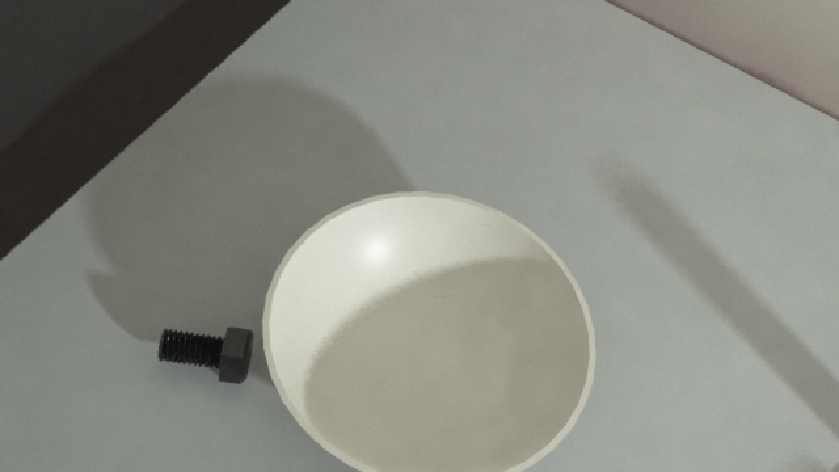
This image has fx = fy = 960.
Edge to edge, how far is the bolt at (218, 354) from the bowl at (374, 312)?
15 mm.
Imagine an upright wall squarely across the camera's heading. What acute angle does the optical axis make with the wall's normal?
55 degrees.
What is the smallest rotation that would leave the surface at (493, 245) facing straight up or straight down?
60 degrees.
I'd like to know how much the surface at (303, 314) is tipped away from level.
51 degrees.
